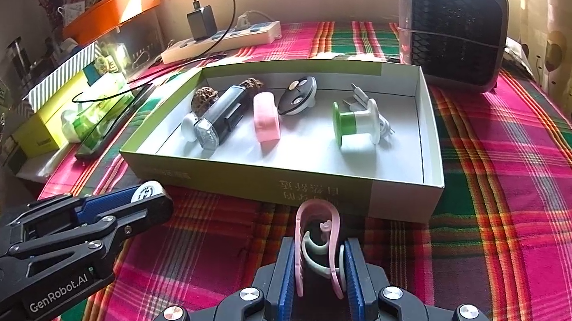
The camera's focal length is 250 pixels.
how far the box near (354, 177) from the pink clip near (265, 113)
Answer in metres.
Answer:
0.104
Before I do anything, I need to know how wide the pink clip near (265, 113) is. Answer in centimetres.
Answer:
2.0
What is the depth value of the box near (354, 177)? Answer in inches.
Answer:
4.9
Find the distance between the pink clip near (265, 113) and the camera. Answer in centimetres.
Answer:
19.1
